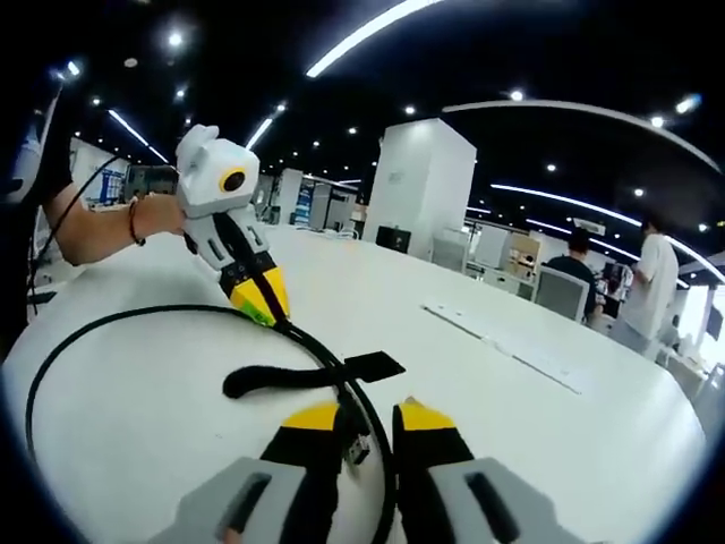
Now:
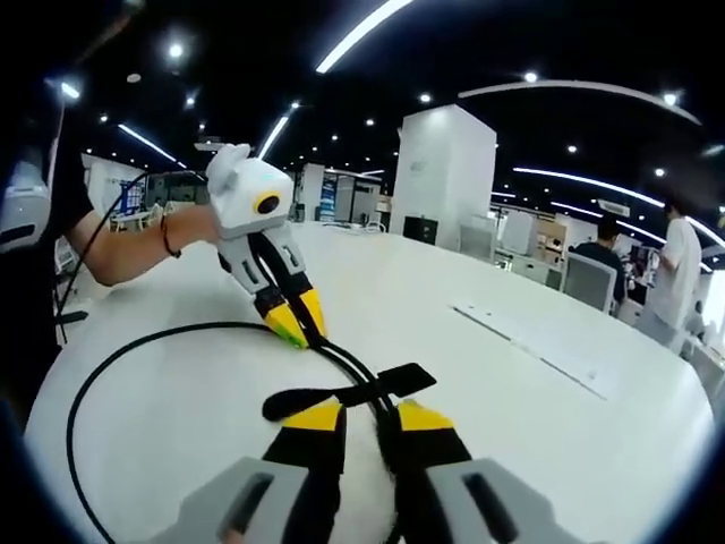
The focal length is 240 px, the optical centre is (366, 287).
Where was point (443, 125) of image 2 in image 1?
[425, 137]
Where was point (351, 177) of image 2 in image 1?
[328, 185]
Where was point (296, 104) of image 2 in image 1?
[282, 107]
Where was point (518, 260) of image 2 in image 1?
[490, 273]
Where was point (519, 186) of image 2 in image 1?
[495, 202]
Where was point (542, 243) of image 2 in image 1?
[514, 258]
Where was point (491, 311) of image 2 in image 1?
[461, 311]
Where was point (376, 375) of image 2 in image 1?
[342, 361]
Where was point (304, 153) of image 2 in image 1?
[284, 157]
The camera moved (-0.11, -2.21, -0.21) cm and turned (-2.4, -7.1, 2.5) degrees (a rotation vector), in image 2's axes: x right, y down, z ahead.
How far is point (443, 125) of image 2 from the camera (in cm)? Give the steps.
In image 1: (425, 137)
Lens distortion: too large to triangulate
Depth by eye ≈ 234.8 cm
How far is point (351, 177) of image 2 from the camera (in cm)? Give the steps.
In image 1: (328, 185)
Lens distortion: too large to triangulate
Depth by eye ≈ 548.9 cm
